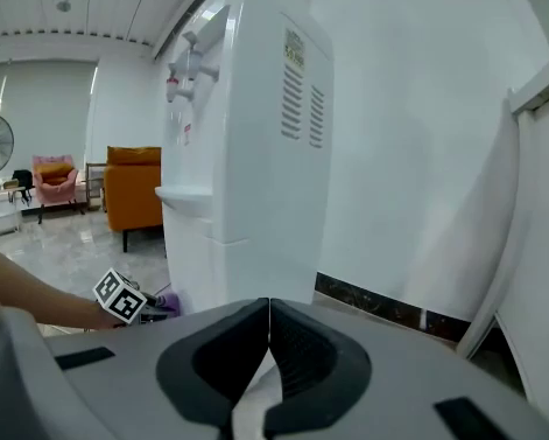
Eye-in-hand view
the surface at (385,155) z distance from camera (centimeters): 48.8
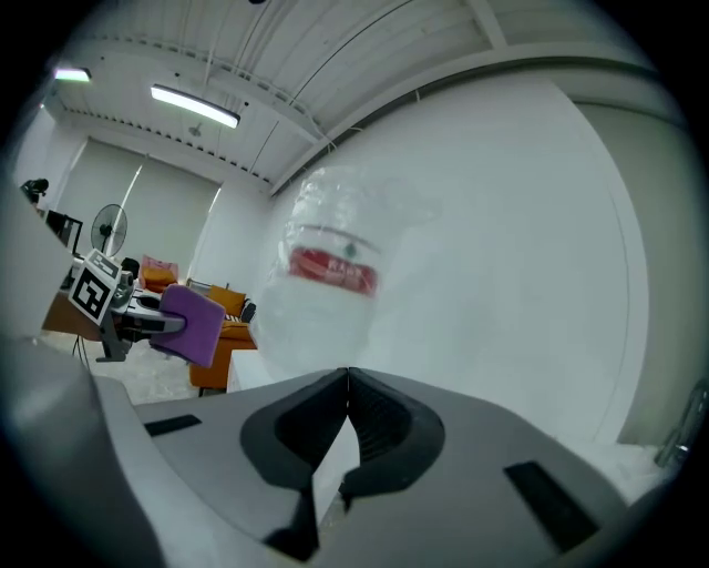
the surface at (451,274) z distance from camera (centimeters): 53.8
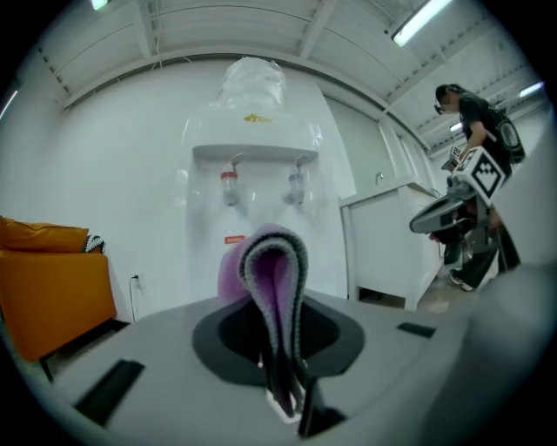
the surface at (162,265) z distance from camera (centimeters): 54.7
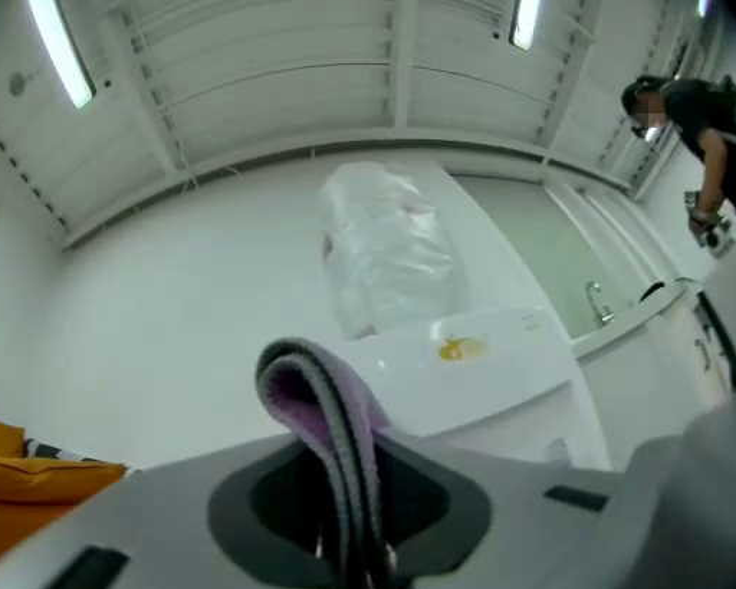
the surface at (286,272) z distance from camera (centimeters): 95.0
